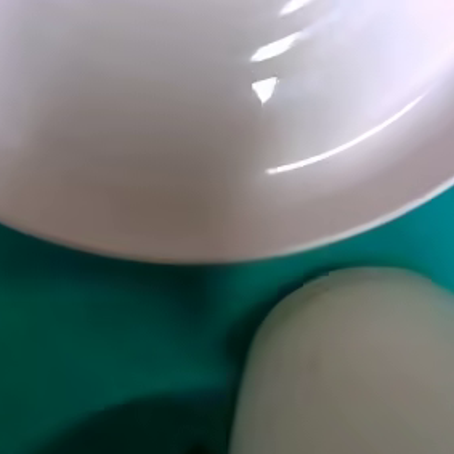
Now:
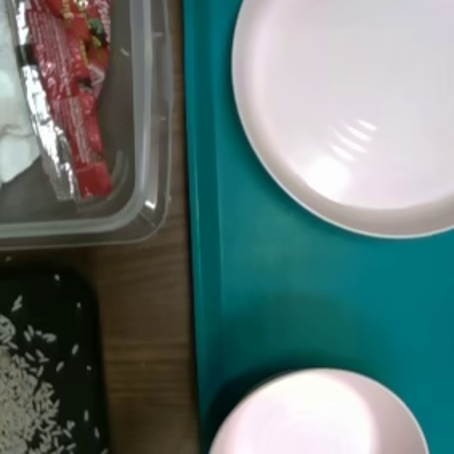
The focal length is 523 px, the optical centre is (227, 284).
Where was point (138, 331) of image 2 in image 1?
out of view
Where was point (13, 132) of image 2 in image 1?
out of view
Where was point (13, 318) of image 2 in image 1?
out of view
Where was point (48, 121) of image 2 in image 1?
out of view
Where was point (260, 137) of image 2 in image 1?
out of view
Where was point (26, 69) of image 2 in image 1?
out of view
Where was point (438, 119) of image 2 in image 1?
out of view
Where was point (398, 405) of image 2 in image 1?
out of view
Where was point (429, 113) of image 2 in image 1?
out of view
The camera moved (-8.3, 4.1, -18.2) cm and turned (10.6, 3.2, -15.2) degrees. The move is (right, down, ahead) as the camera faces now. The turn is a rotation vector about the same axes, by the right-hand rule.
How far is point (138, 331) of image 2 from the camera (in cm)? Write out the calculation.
Same point in image 1: out of view, so can't triangulate
Depth ≈ 31.0 cm
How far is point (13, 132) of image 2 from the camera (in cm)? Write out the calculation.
Same point in image 1: out of view, so can't triangulate
Depth ≈ 27.5 cm
